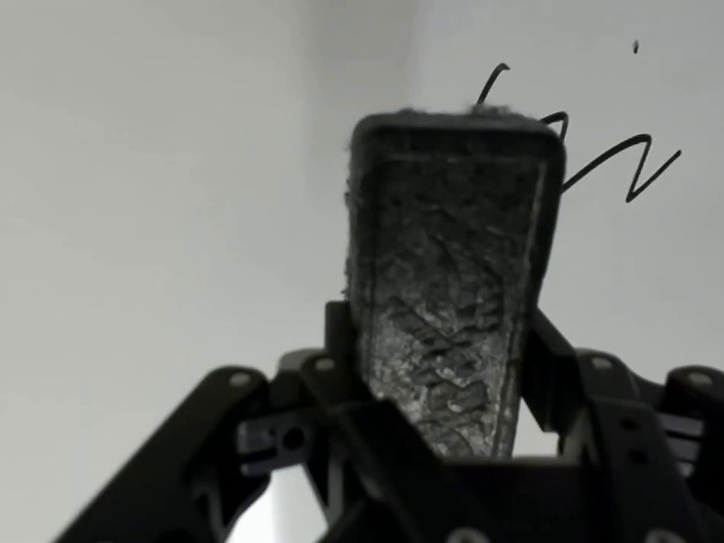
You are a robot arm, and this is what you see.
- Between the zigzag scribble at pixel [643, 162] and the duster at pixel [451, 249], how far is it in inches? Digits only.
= 9.5
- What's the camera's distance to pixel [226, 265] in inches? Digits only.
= 11.9
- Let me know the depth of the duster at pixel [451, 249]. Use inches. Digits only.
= 5.2
